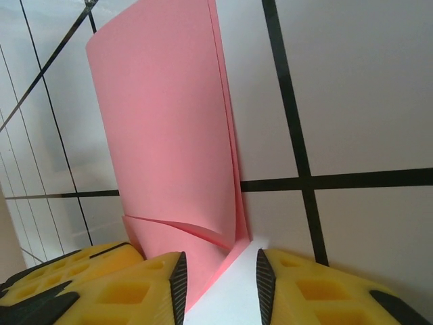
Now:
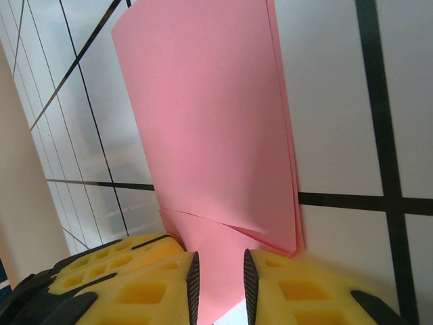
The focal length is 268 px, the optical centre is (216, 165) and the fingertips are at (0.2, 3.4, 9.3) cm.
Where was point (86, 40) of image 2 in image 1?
[50, 56]
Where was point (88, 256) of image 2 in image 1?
[44, 268]
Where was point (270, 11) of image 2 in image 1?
[216, 38]
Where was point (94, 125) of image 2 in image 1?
[59, 138]
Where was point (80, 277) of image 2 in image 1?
[33, 287]
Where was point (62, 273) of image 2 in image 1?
[15, 285]
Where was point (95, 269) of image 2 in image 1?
[50, 279]
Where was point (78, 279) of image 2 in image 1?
[31, 289]
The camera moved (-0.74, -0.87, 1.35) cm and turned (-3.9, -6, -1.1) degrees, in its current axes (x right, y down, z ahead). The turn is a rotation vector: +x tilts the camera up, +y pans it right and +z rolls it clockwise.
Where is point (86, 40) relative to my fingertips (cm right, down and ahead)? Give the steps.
Same point in image 1: (50, 56)
Lens distortion: small
With the camera's turn undone = (50, 56) rotated by (3.9, 6, 1.1) degrees = (85, 38)
Parallax in y = 38 - 40 = -2 px, too small to triangulate
Estimated depth ~ 18.0 cm
Right of the camera = (x - centre x) * depth / focal length = (86 - 216) * 18.0 / 268 = -8.7 cm
Down from the camera = (y - centre y) * depth / focal length = (40 - 165) * 18.0 / 268 = -8.4 cm
From the fingertips = (right, down, depth) - fingertips = (-8.7, -8.4, 18.0) - (0.2, 3.4, 9.3) = (-8.9, -11.8, 8.7) cm
Between the fingers? no
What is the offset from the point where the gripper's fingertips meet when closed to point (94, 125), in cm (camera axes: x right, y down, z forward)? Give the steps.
Same point in image 1: (59, 138)
Lens distortion: small
With the camera's turn undone = (59, 138) rotated by (3.9, 6, 1.1) degrees = (94, 119)
Parallax in y = 119 - 125 = -6 px, too small to triangulate
Estimated depth ~ 21.3 cm
Right of the camera = (x - centre x) * depth / focal length = (94 - 216) * 21.3 / 268 = -9.7 cm
Down from the camera = (y - centre y) * depth / focal length = (125 - 165) * 21.3 / 268 = -3.2 cm
From the fingertips = (right, down, depth) - fingertips = (-9.7, -3.2, 21.3) - (0.2, 3.4, 9.3) = (-9.9, -6.6, 12.0) cm
Between the fingers? no
